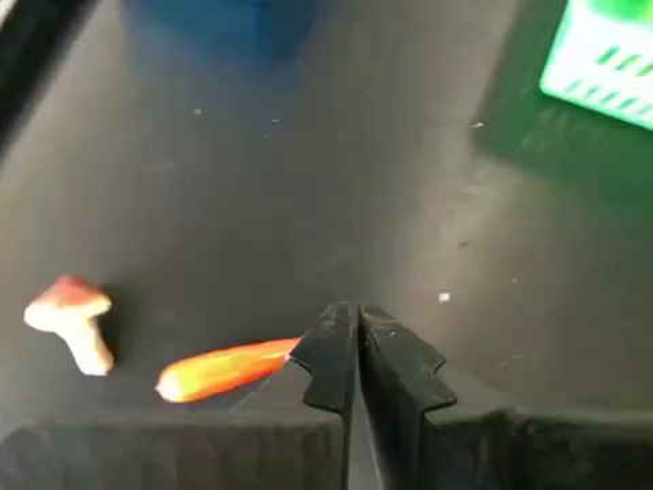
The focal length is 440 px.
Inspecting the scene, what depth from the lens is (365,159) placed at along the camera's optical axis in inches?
7.12

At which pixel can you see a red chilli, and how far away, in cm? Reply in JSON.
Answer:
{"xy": [227, 370], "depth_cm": 15.3}

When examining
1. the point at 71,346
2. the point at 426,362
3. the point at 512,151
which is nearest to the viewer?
the point at 426,362

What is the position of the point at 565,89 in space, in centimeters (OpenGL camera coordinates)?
(9.5, 6.2, -17.5)

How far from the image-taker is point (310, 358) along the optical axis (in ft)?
0.240

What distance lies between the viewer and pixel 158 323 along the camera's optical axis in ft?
0.552

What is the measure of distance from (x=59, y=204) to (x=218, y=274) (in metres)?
0.075

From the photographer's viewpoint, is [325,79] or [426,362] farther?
[325,79]

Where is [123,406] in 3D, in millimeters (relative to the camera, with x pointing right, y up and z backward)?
(-76, -60, -162)

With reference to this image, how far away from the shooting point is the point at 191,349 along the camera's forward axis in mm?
166

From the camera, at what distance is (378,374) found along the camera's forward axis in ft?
0.261

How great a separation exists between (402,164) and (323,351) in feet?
0.393

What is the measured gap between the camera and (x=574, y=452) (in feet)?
0.114

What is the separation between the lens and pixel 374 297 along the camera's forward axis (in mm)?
168

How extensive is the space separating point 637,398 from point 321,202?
136 millimetres

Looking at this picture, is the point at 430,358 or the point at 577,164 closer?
the point at 430,358

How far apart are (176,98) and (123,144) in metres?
0.030

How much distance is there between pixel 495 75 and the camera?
18.8cm
